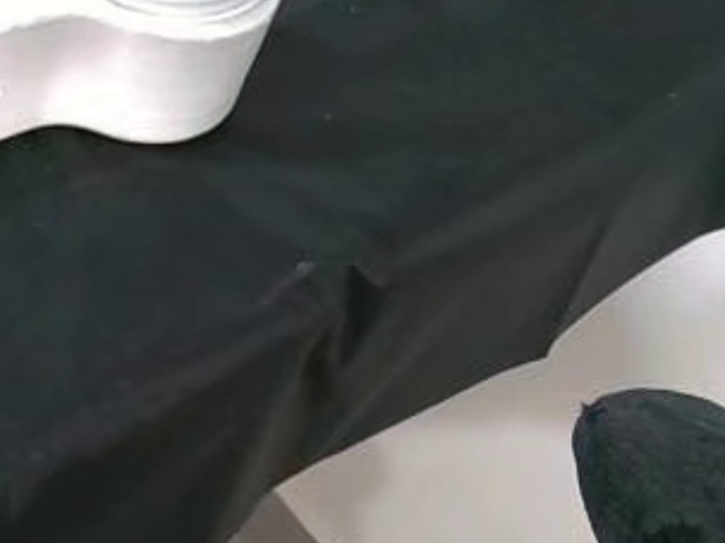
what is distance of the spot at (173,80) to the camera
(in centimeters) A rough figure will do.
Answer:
24 cm
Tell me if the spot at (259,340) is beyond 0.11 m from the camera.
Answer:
yes
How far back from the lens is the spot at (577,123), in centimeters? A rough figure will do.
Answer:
34 cm
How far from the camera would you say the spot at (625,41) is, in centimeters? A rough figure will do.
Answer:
38 cm
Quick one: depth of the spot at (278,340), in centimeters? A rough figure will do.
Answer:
24 cm
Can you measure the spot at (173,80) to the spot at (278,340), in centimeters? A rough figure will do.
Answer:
7 cm
